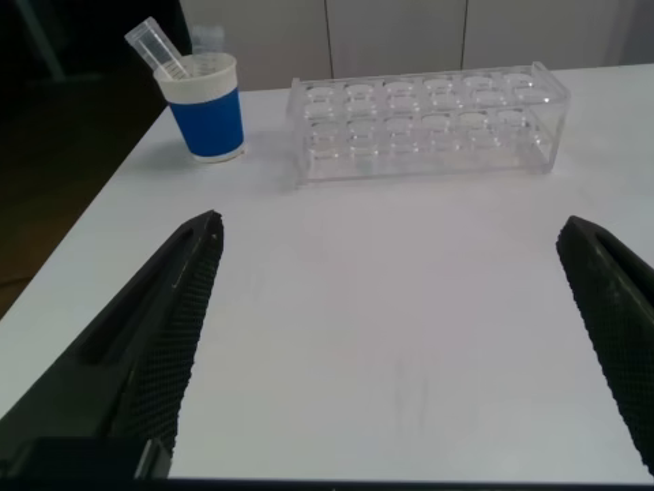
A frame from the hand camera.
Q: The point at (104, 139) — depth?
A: Around 2328 mm.
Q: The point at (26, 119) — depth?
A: Around 2622 mm.
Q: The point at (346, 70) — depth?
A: Around 1355 mm.
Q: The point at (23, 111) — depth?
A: Around 2713 mm.
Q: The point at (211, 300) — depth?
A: Around 316 mm.
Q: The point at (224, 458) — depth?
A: Around 229 mm.
